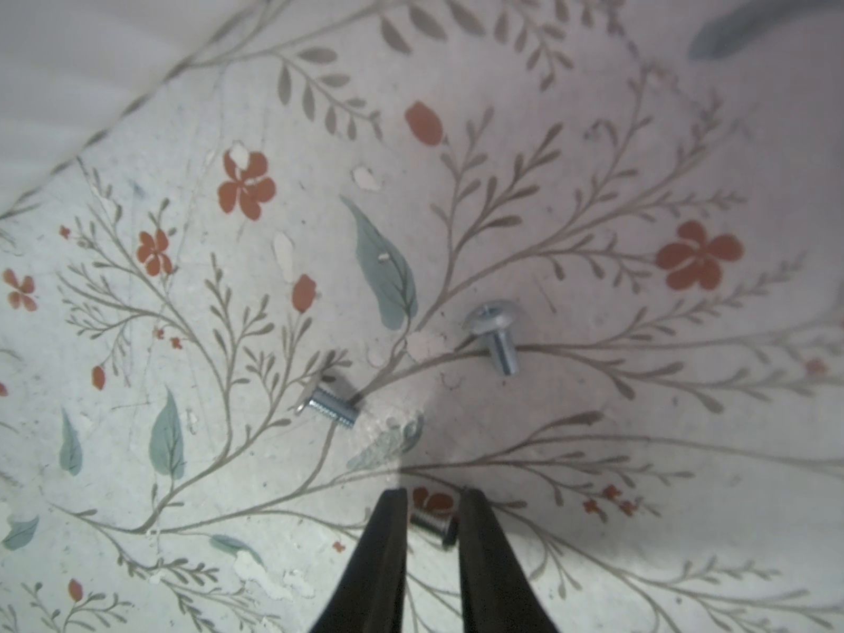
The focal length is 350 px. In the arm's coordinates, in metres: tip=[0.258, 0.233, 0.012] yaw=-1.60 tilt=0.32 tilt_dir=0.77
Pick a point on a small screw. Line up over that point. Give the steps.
Small screw: at (431, 525)
Where the gripper would land: (439, 493)
Offset right in the image ≈ -0.002 m
Offset up in the image ≈ -0.010 m
Image right, in the arm's axes = (cos(yaw), sin(yaw)) = (cos(-1.60), sin(-1.60)) = (-0.029, -1.000)
Image up, in the arm's axes = (-sin(yaw), cos(yaw)) = (1.000, -0.029)
Move = offset right × image right + offset up × image up = -0.002 × (-0.029, -1.000) + (-0.010) × (1.000, -0.029) = (-0.010, 0.002) m
Goal = tip + move = (0.258, 0.233) + (-0.010, 0.002) = (0.248, 0.235) m
Length of the move = √((-0.010)² + 0.002²) = 0.010 m
Lined up already (within 0.02 m)? 0.010 < 0.02, so yes
